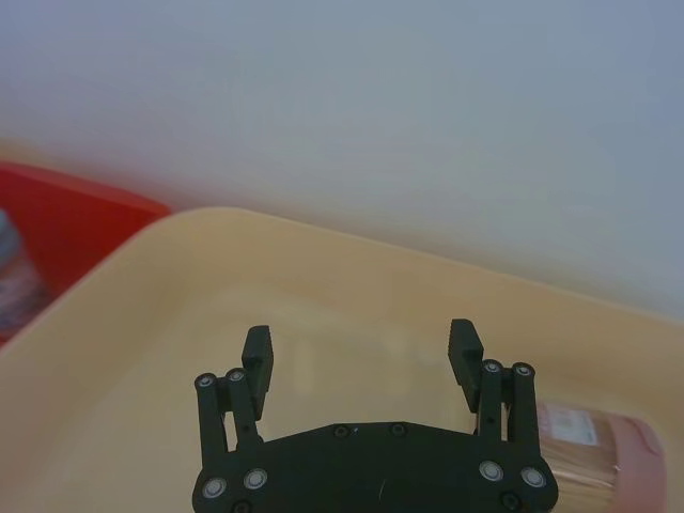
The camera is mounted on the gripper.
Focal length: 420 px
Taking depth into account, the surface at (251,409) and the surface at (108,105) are 0.263 m apart.
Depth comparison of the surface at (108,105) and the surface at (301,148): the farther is the surface at (108,105).
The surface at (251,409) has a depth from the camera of 0.138 m.
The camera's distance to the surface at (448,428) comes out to 0.238 m.
